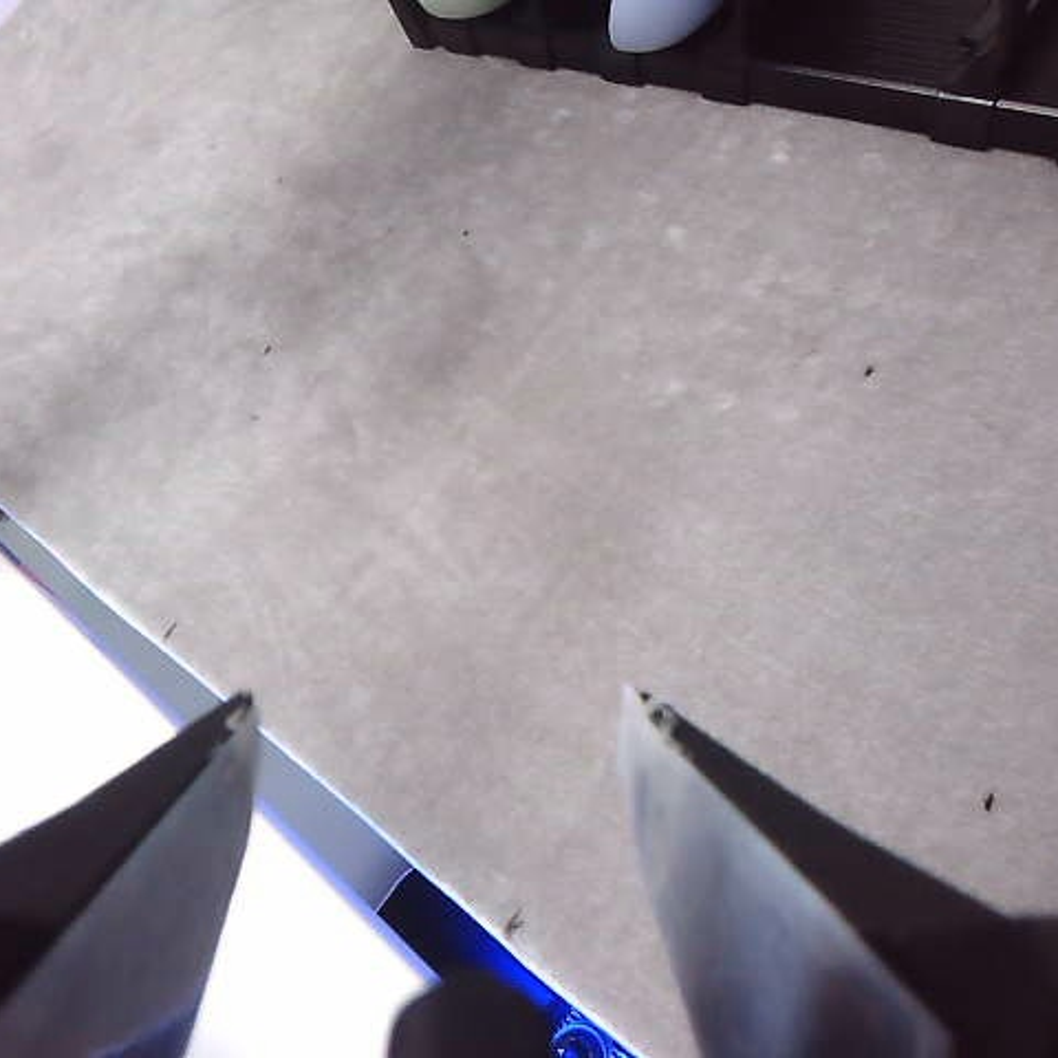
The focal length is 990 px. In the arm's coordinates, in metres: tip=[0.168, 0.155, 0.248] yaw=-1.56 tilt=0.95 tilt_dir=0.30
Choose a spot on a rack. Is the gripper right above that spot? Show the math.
Rack: at (880, 69)
Where the gripper would land: (722, 946)
Error right in the image ≈ 0.113 m
Error up in the image ≈ 0.339 m
Image right, in the arm's axes = (cos(yaw), sin(yaw)) = (cos(-1.56), sin(-1.56)) = (0.011, -1.000)
Image up, in the arm's axes = (-sin(yaw), cos(yaw)) = (1.000, 0.011)
Move = error right * image right + error up * image up = 0.113 * (0.011, -1.000) + 0.339 * (1.000, 0.011) = (0.340, -0.109) m
Target = tip + move = (0.168, 0.155) + (0.340, -0.109) = (0.508, 0.046) m
Length of the move = sqrt(0.340^2 + (-0.109)^2) = 0.357 m
Lined up (within 0.02 m)? 0.357 >= 0.02, so no
